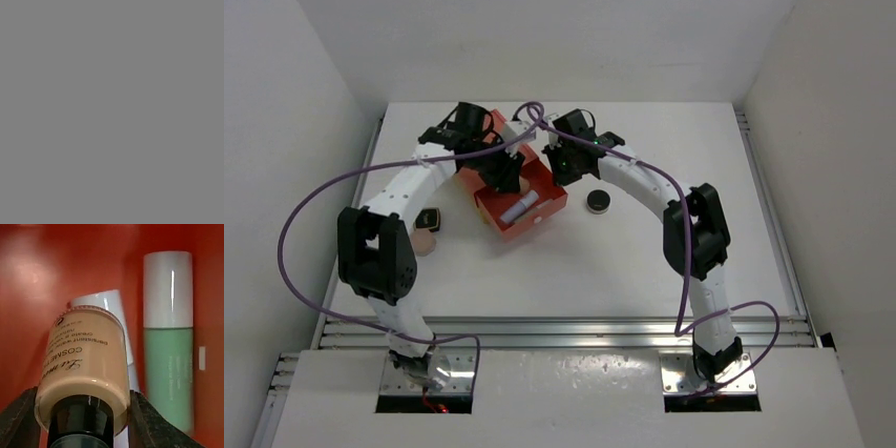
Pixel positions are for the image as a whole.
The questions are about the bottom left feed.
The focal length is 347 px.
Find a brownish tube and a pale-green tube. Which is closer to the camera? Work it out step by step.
Brownish tube: pixel (86, 364), depth ≈ 13.0 cm
Pale-green tube: pixel (168, 355), depth ≈ 20.9 cm
Depths: 13.0 < 20.9
Closer to the camera: brownish tube
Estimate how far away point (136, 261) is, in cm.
23.3
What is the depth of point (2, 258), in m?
0.217
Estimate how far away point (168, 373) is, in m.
0.210
